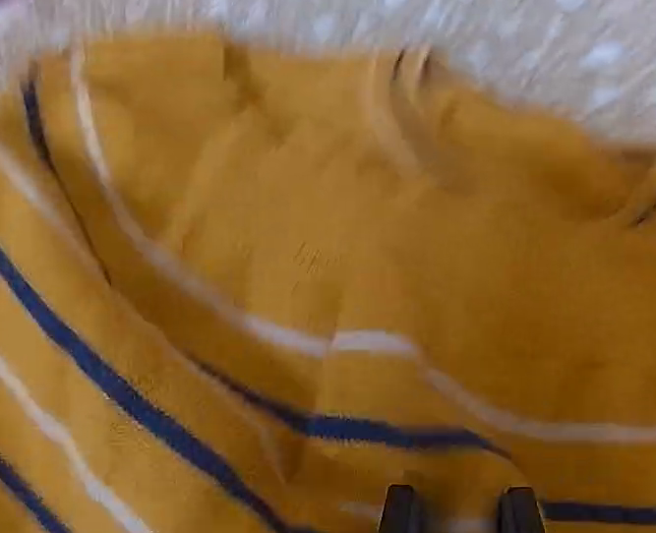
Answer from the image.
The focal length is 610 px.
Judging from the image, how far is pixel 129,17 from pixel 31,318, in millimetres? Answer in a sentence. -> The 3D distance between pixel 129,17 and pixel 31,318 comes to 199 millimetres.
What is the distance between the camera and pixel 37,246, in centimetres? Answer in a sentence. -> Pixel 37,246 appears at a camera distance of 17.3 centimetres.
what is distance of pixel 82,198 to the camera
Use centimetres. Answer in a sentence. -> The distance between the lens and pixel 82,198 is 19.2 centimetres.
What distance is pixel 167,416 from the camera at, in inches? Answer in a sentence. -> Pixel 167,416 lies at roughly 5.2 inches from the camera.
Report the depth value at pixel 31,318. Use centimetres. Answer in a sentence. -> Pixel 31,318 appears at a camera distance of 15.9 centimetres.
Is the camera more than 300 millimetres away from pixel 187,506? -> No.
